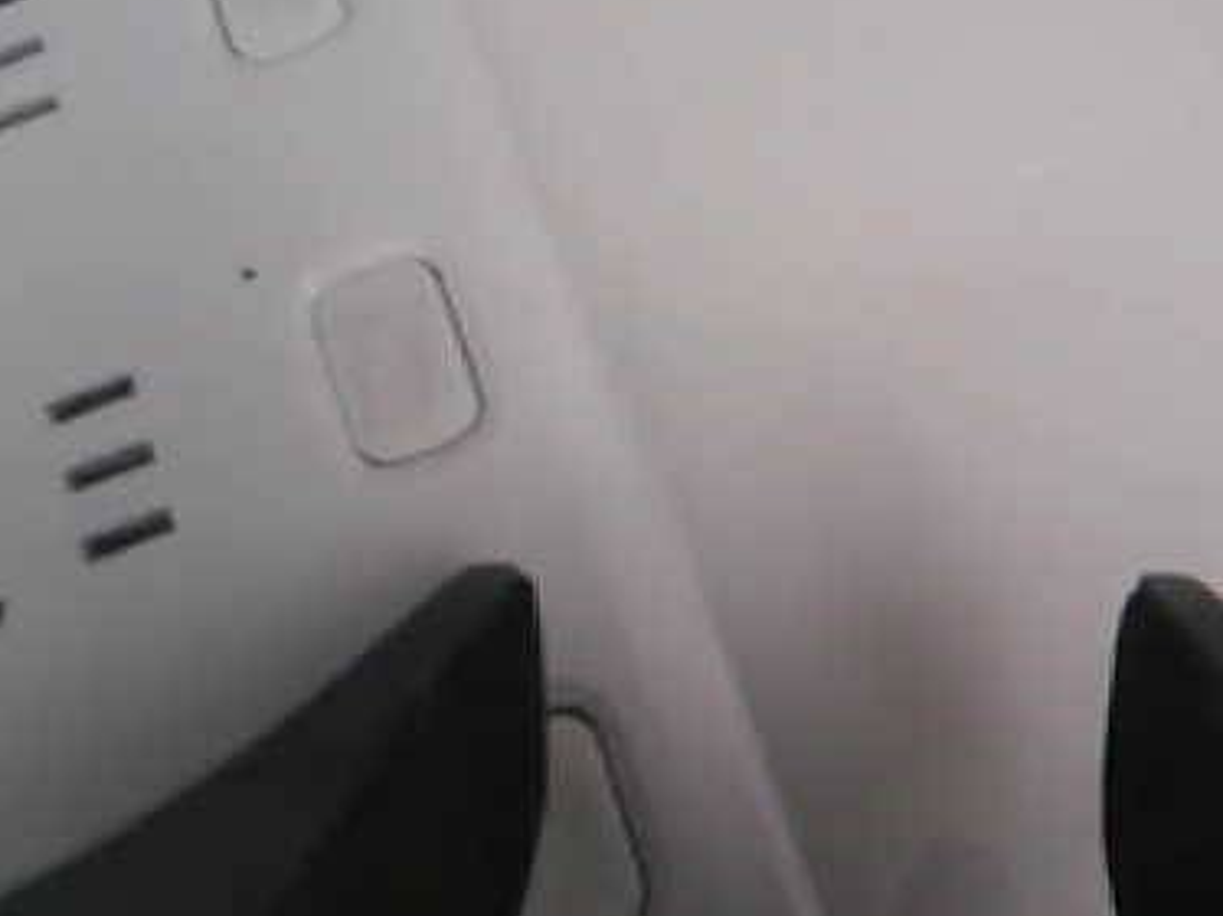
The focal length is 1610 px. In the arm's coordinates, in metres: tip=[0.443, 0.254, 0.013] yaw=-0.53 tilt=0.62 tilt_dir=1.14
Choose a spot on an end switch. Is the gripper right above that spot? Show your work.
End switch: pixel (586, 835)
Where the gripper would land: (835, 771)
Error right in the picture ≈ -0.020 m
Error up in the picture ≈ -0.006 m
Picture right, in the arm's axes = (cos(yaw), sin(yaw)) = (cos(-0.53), sin(-0.53)) = (0.863, -0.506)
Picture up, in the arm's axes = (-sin(yaw), cos(yaw)) = (0.506, 0.863)
Move = error right * picture right + error up * picture up = -0.020 * (0.863, -0.506) + (-0.006) * (0.506, 0.863) = (-0.020, 0.005) m
Goal = tip + move = (0.443, 0.254) + (-0.020, 0.005) = (0.423, 0.259) m
Length of the move = sqrt((-0.020)^2 + 0.005^2) = 0.021 m
Lined up (within 0.02 m)? 0.021 >= 0.02, so no
